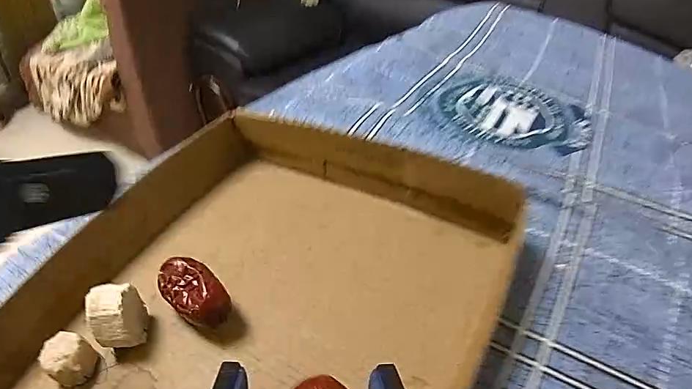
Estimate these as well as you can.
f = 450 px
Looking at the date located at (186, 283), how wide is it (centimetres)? That'd be about 2.6 cm.
